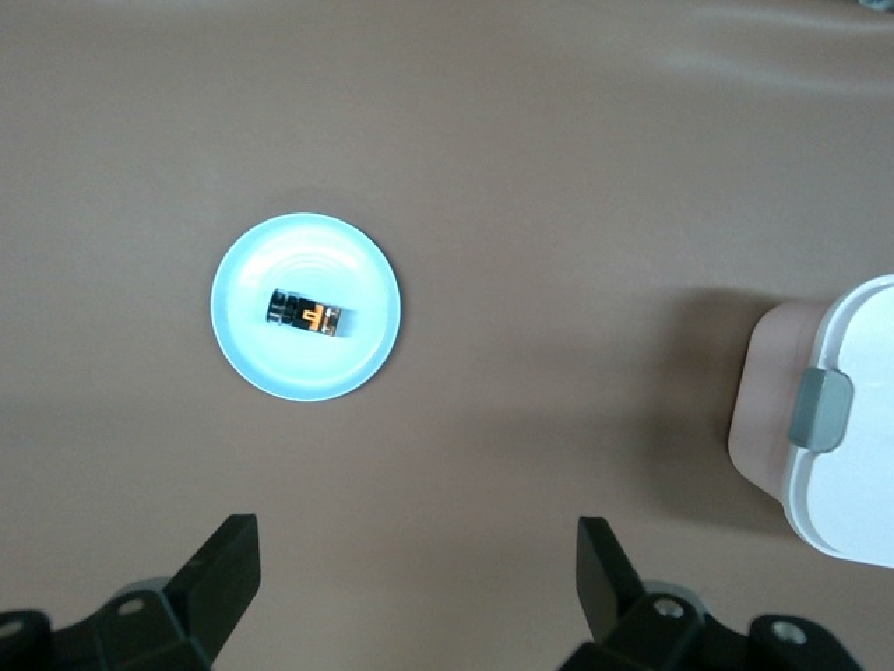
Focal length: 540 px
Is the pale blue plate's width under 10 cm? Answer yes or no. No
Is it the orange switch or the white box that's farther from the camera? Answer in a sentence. Between the orange switch and the white box, the object deeper in the scene is the orange switch.
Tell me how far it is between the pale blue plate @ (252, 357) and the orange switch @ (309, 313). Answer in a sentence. The direct distance between the pale blue plate and the orange switch works out to 8.4 cm.
